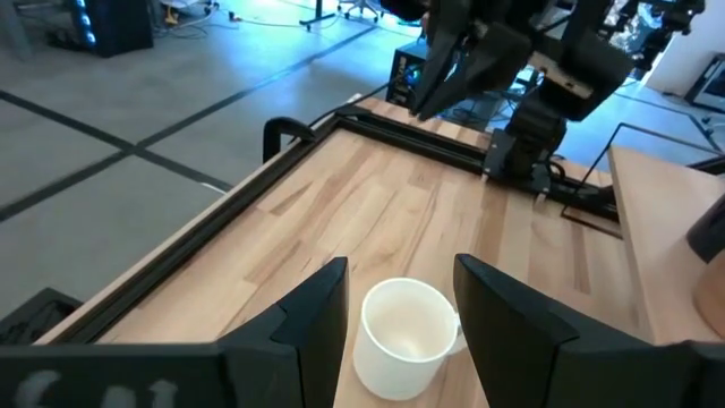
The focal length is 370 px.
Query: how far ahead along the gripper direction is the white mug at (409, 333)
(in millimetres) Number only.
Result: 227
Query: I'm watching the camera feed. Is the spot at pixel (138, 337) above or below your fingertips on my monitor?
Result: below
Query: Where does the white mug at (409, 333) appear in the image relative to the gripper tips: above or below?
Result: below
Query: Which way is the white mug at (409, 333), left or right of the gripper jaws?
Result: right
